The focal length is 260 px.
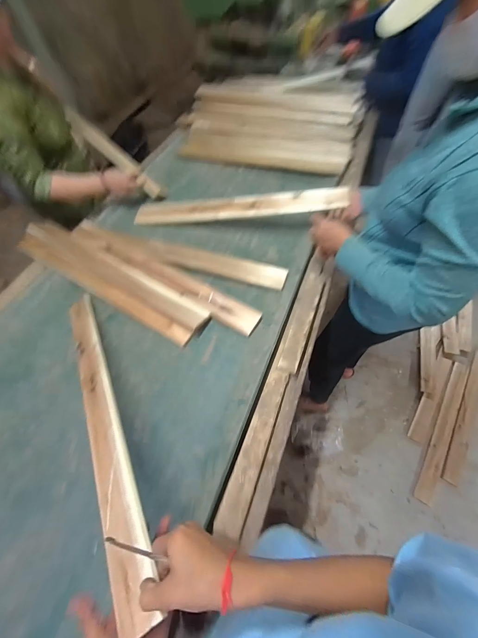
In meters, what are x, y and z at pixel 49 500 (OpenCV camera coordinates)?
(-0.393, 0.377, 0.547)

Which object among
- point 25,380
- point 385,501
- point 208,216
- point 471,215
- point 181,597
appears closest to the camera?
point 181,597

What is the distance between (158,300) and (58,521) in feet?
1.752

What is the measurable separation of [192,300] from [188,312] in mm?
38

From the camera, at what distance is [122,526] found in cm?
35.1

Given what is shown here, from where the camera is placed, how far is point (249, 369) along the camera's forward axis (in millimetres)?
642

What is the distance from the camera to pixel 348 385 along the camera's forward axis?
142.4 centimetres

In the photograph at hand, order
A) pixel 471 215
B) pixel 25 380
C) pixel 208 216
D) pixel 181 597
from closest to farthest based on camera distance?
pixel 181 597, pixel 471 215, pixel 25 380, pixel 208 216

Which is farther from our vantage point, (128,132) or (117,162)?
(128,132)

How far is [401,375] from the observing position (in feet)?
4.742

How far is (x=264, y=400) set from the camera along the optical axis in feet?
1.989

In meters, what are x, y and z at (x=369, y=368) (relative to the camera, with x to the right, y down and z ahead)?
(0.740, 0.282, 1.490)

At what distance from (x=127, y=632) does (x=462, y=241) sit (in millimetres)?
659

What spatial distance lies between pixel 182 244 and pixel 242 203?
0.779ft

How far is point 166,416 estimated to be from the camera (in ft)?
2.045

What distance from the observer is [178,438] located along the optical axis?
59.7 cm

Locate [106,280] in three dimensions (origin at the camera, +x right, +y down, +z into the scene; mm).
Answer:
(-417, -122, 829)

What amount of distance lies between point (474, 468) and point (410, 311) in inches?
47.76

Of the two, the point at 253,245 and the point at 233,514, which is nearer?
the point at 233,514

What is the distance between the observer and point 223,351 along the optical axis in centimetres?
68.8

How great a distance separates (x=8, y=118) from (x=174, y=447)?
3.363 feet

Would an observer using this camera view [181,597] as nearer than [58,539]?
Yes

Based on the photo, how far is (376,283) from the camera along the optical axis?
0.578 m
